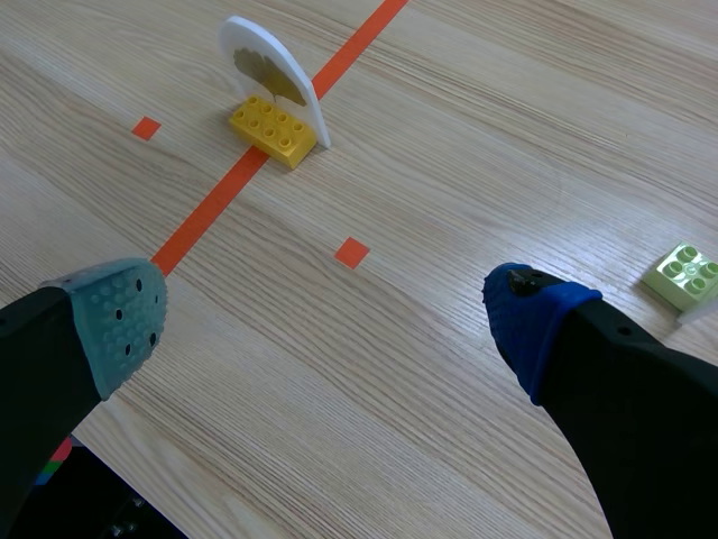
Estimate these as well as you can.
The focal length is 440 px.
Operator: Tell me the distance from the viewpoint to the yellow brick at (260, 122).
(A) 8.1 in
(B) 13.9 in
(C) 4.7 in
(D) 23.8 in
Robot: B
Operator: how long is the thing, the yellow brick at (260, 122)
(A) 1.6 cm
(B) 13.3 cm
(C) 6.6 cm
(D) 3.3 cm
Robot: C
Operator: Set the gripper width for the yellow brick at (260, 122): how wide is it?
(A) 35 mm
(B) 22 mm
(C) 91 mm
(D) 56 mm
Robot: A
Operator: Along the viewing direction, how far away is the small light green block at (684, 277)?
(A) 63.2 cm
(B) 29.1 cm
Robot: B
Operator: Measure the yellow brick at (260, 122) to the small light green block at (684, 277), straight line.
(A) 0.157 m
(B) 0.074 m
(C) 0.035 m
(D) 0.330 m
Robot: D
